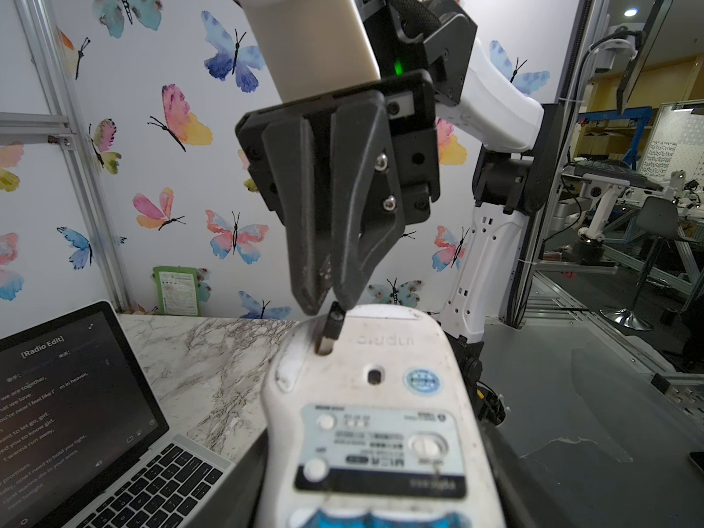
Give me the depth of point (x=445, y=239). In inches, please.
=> Depth: 29.0 inches.
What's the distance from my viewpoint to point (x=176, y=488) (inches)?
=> Approximately 15.7 inches.
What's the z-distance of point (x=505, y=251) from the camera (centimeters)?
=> 38.6 centimeters.
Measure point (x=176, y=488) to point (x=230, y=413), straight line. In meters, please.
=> The distance is about 0.121 meters.
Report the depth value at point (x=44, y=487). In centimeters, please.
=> That's 34.9 centimeters.
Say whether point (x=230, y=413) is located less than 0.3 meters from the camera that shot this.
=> No.
